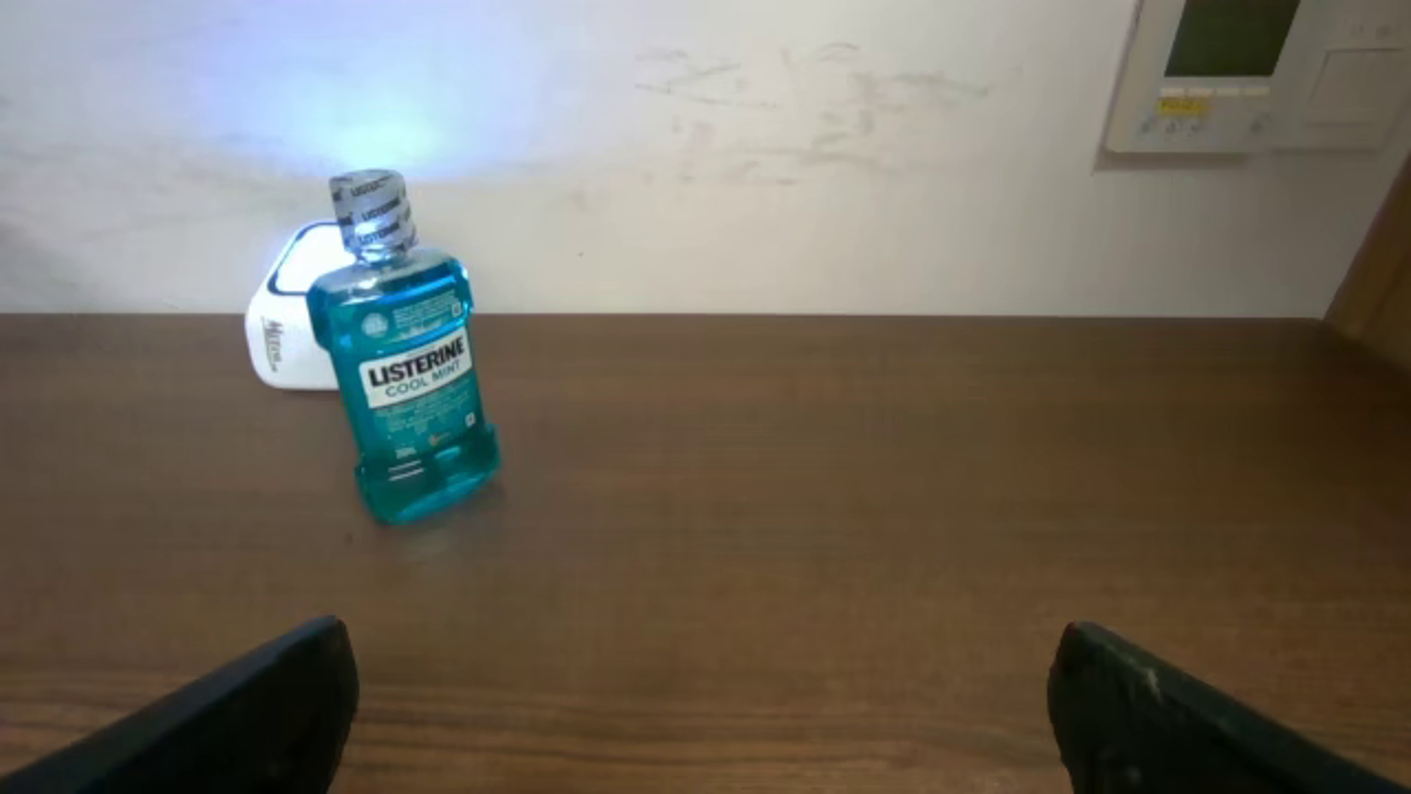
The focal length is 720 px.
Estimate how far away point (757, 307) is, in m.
0.664
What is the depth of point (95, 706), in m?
0.283
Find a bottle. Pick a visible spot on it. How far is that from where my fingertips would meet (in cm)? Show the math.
Where the fingertips would meet: pixel (697, 657), depth ≈ 9.5 cm
Bottle: pixel (389, 305), depth ≈ 33.0 cm
Ahead = object depth - fingertip depth = 33.0 - 9.5 = 23.5 cm
Right of the fingertips ≈ -14.3 cm
Down from the fingertips ≈ -7.6 cm
Straight-line distance = √(ahead² + right² + down²) = √(23.5² + (-14.3)² + (-7.6)²) = 28.5 cm
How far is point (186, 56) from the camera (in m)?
0.549
